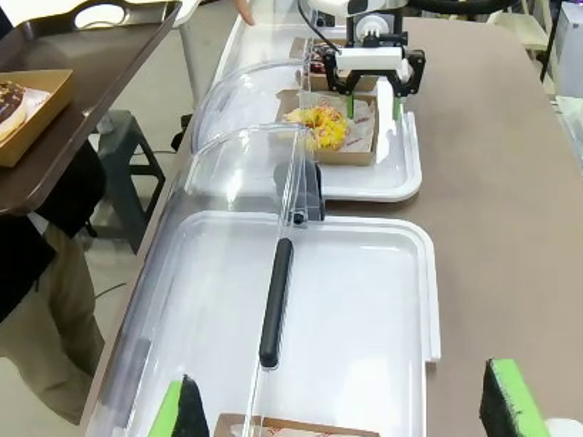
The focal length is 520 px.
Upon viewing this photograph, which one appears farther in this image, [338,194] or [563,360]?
[338,194]

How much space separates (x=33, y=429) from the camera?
1.307 metres

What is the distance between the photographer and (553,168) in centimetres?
68.1

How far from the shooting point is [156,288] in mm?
547

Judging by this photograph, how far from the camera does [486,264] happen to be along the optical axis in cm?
57.6

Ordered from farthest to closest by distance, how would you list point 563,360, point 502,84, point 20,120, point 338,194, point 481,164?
point 502,84, point 481,164, point 338,194, point 563,360, point 20,120

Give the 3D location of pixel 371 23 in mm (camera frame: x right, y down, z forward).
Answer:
(94, -230, 576)

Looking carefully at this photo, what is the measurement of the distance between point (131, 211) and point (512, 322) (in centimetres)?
134.5

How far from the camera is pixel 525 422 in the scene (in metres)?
0.103

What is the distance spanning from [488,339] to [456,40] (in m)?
0.646

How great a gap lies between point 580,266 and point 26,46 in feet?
2.524

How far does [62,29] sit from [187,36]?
79.9 cm

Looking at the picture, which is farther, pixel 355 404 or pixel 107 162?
pixel 107 162

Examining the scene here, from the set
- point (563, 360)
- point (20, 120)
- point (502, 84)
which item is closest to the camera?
point (20, 120)

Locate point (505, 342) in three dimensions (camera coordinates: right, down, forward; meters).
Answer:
(0.226, 0.130, 0.505)

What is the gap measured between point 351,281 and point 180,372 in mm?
209

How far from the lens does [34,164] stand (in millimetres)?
428

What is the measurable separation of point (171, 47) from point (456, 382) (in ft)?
8.597

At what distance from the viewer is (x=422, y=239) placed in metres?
0.571

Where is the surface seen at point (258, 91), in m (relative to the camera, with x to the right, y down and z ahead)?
(-0.037, -0.142, 0.566)

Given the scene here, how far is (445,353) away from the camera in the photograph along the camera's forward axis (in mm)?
502

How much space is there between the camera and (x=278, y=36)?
0.627 meters

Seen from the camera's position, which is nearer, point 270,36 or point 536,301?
point 536,301
